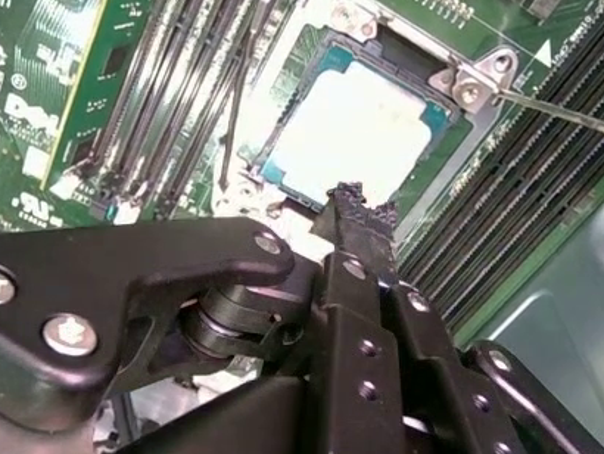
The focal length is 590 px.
Input: How much deeper does the spot at pixel (569, 117) sit in the image than the spot at pixel (109, 358)? Roughly is fine. Answer in a sentence.
Output: Relative to the spot at pixel (109, 358), the spot at pixel (569, 117) is further back by 81 mm.
Input: Depth of the spot at pixel (513, 164) from the viewer? Roughly is fine. Answer in a sentence.
Output: The camera sees the spot at pixel (513, 164) at a depth of 206 mm.
Input: Has the spot at pixel (127, 302) got more than 200 mm of space between it and the camera?
Output: No
Input: Quick check: how far is the spot at pixel (127, 302) from the spot at pixel (109, 358)? Roughly is fine. Answer in a sentence.
Output: The Euclidean distance from the spot at pixel (127, 302) to the spot at pixel (109, 358) measures 12 mm.
Input: Pick the farther one: the spot at pixel (307, 273) or the spot at pixel (582, 323). Answer in a sentence.
Output: Checking the spot at pixel (307, 273) against the spot at pixel (582, 323), the farther from the camera turns out to be the spot at pixel (582, 323).
Input: What is the Euclidean distance between the spot at pixel (569, 117) and the spot at pixel (341, 49)? Roughly is fine. Answer in a sentence.
Output: Measured in 3D, the distance from the spot at pixel (569, 117) to the spot at pixel (341, 49) is 72 mm.
Input: What's the camera depth reading for the spot at pixel (341, 49)? Roughly is fine. Answer in a sentence.
Output: The camera is separated from the spot at pixel (341, 49) by 187 mm.
Input: Can you estimate how far the spot at pixel (582, 323) is from the spot at pixel (307, 273)? Roughly is fine. Answer in a sentence.
Output: distance from the spot at pixel (307, 273) to the spot at pixel (582, 323) is roughly 120 mm
